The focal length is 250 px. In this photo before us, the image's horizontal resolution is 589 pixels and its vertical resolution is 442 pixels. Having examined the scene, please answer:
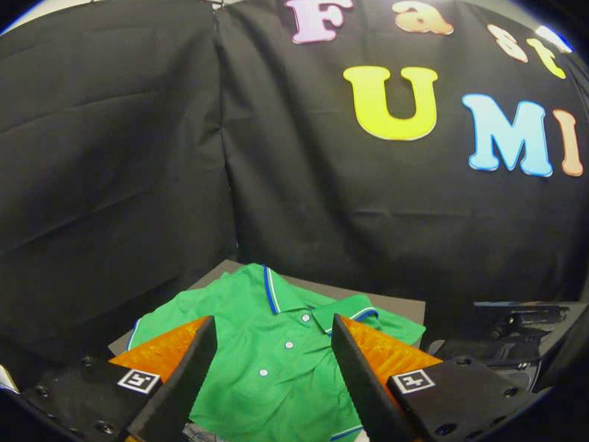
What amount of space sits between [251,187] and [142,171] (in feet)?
1.361

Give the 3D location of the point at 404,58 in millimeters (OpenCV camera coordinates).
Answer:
(392, -645, 598)

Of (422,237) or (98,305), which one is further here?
(422,237)

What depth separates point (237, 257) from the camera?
1033 millimetres

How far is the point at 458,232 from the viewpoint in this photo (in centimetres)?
72.7

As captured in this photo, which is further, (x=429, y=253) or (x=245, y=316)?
(x=429, y=253)

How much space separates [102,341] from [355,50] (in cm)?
146.9

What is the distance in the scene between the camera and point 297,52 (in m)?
0.691

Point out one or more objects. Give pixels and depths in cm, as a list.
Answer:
- desk [394, 307]: 31.5 cm
- black cloth wall [95, 168]: 50.8 cm
- green polo shirt [274, 363]: 21.7 cm

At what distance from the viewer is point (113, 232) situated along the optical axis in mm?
590

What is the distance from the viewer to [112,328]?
1.922 feet

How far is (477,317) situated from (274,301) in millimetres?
1018

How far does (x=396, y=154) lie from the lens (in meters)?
0.747

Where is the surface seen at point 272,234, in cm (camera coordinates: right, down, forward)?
(-8.8, 6.1, 98.9)

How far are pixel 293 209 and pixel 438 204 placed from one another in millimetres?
537

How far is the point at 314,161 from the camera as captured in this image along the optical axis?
84.9 centimetres

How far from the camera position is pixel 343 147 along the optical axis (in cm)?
80.1

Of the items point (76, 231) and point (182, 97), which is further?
point (182, 97)
